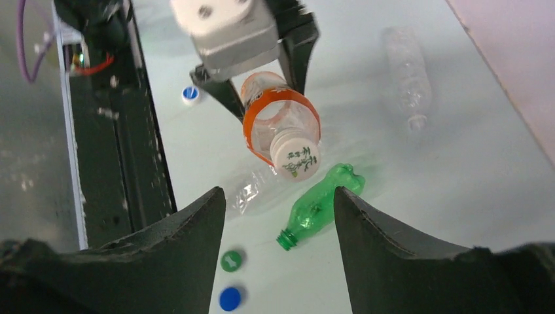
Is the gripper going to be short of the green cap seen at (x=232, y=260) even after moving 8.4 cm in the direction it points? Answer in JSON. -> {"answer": false}
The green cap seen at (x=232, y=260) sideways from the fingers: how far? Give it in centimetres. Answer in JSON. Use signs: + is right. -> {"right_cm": -6.8}
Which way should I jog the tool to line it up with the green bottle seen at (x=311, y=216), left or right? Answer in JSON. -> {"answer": "right"}
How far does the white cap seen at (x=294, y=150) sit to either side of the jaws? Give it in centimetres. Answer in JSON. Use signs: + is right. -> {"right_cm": 0.9}
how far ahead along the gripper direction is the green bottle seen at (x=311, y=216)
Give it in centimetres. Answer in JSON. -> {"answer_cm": 11.5}
